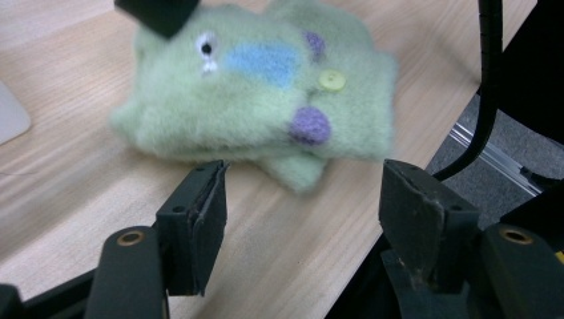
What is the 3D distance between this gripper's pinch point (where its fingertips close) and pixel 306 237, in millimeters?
29

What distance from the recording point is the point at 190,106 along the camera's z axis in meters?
0.107

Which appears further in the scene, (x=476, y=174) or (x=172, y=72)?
(x=476, y=174)

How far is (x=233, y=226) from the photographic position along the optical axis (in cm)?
12.1

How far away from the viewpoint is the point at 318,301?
114 millimetres

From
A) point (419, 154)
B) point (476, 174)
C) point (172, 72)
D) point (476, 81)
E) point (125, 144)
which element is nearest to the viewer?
point (172, 72)

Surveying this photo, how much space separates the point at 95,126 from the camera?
0.129 metres

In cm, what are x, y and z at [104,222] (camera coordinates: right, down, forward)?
(-6.9, 2.5, 11.2)

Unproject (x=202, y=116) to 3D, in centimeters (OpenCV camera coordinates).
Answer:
(-2.9, -1.6, 10.7)

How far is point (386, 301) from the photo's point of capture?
0.660 feet

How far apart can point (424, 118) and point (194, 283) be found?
6.29 inches

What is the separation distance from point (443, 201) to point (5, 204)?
0.148m

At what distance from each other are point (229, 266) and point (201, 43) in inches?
3.40

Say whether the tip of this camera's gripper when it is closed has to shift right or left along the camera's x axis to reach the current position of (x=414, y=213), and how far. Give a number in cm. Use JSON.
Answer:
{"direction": "right", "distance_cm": 2.7}

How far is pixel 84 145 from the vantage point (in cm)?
12.4

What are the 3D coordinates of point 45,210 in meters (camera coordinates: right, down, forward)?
(-0.090, 0.019, 0.109)

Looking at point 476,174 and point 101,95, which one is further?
point 476,174

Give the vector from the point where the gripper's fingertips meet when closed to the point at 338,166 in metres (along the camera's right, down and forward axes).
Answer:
(0.019, -0.004, 0.032)

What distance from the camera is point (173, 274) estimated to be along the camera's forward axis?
0.215 feet

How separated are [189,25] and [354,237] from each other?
0.363ft

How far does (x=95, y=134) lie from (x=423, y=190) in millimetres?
133

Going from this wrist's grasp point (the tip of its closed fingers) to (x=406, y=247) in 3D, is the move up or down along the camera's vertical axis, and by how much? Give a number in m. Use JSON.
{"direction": "down", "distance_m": 0.018}

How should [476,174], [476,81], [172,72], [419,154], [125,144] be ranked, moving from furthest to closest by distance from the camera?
[476,174], [476,81], [419,154], [125,144], [172,72]

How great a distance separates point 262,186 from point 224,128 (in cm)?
3.7

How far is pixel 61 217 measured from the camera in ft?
0.359

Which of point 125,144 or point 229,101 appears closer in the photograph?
point 229,101

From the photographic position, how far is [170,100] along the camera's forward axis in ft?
0.351
